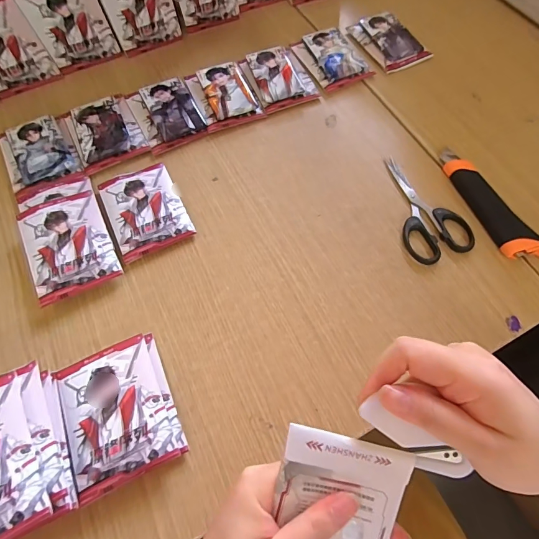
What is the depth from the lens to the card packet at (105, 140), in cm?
42.1
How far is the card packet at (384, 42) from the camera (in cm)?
49.0
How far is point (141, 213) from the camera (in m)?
0.374
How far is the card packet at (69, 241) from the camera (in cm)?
35.0
